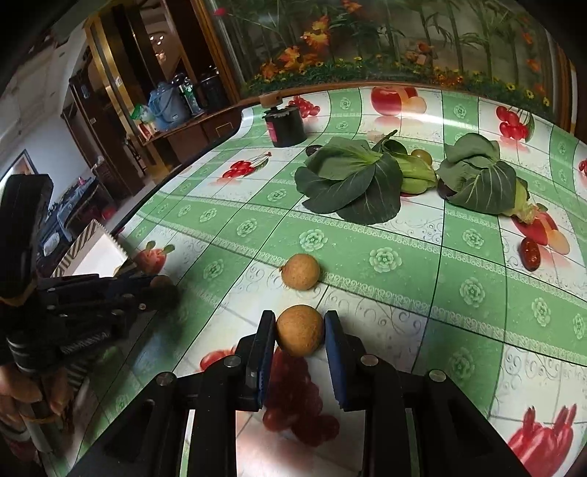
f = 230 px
[INFO] the black jar @ <285, 126> z-depth (centimeters): 29.4
[INFO] direct distance the spot at <292, 137>–the tan round fruit @ <299, 331> (centimeters): 30.3
[INFO] estimated 3D distance, the black jar @ <285, 126> to the spot at <334, 300> (centimeters): 27.6
[INFO] the spot at <352, 400> depth (centimeters): 6.4
[INFO] distance from camera to the tan round fruit @ <299, 331> (centimeters): 10.4
[INFO] camera distance difference the spot at <318, 240> vs the spot at <287, 429> (centimeters): 8.0
[INFO] the spot at <362, 120> distance from viewpoint (centimeters): 30.6
[INFO] d(the spot at <362, 120>, the spot at <318, 240>) (centimeters): 26.6
